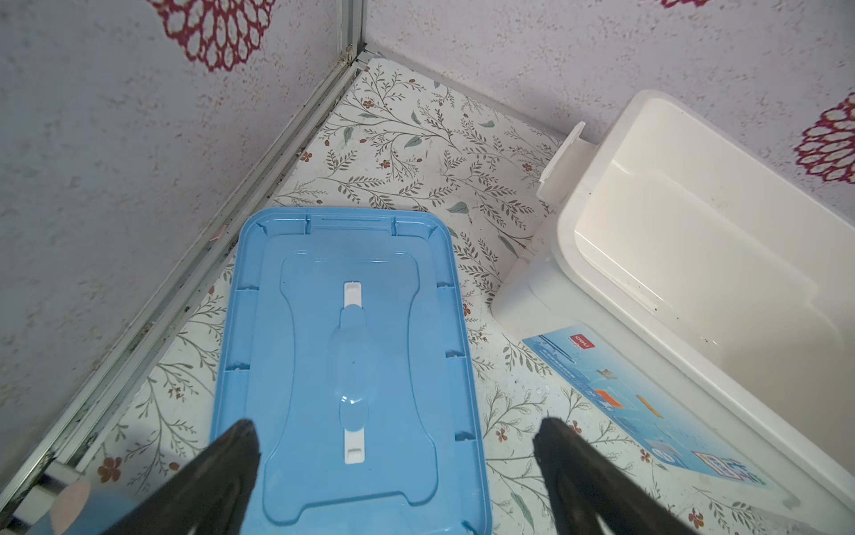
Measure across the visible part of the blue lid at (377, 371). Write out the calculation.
True span ≈ 24.8 cm
Edges: (220, 371), (471, 371)
Span in pixels = 471 - 220 = 251 px
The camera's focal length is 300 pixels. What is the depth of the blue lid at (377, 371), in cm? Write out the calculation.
Depth = focal length * true span / span in pixels = 300 * 24.8 / 251 = 29.6 cm
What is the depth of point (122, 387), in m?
0.28
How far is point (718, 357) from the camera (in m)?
0.39
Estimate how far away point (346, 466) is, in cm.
27.3
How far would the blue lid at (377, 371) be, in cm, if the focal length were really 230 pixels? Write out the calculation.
Depth = focal length * true span / span in pixels = 230 * 24.8 / 251 = 22.7 cm
